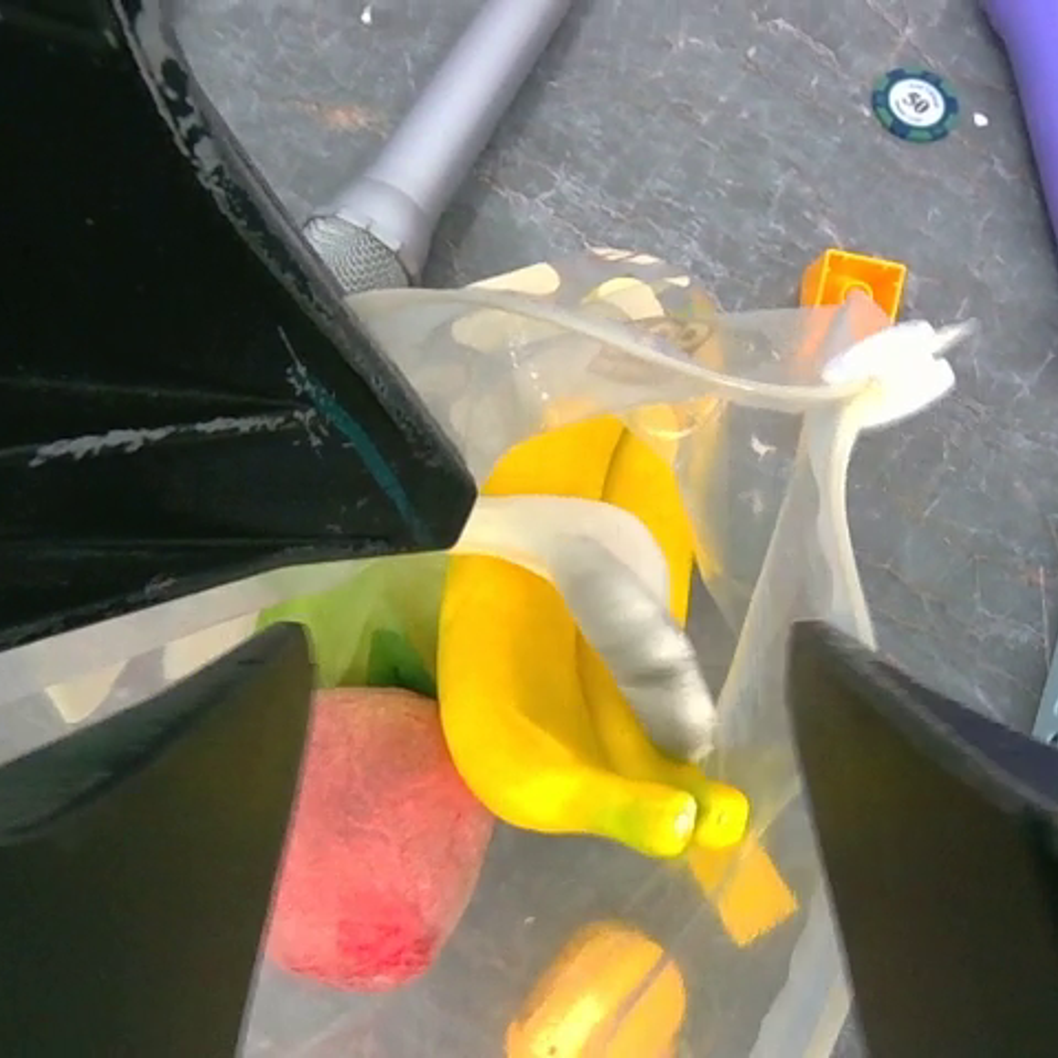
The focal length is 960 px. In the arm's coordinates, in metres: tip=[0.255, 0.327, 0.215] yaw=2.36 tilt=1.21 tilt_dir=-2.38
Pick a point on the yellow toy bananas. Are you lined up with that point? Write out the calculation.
Yellow toy bananas: pixel (501, 706)
Going straight down, the gripper lands at: (530, 700)
Offset right in the image: about -0.007 m
Offset up in the image: about -0.001 m
Image right, in the arm's axes = (cos(yaw), sin(yaw)) = (cos(2.36), sin(2.36)) = (-0.710, 0.704)
Image up, in the arm's axes = (-sin(yaw), cos(yaw)) = (-0.704, -0.710)
Move = offset right * image right + offset up * image up = -0.007 * (-0.710, 0.704) + (-0.001) * (-0.704, -0.710) = (0.006, -0.004) m
Target = tip + move = (0.255, 0.327) + (0.006, -0.004) = (0.261, 0.323) m
Length of the move = sqrt(0.006^2 + (-0.004)^2) = 0.007 m
Lined up (within 0.02 m)? 0.007 < 0.02, so yes
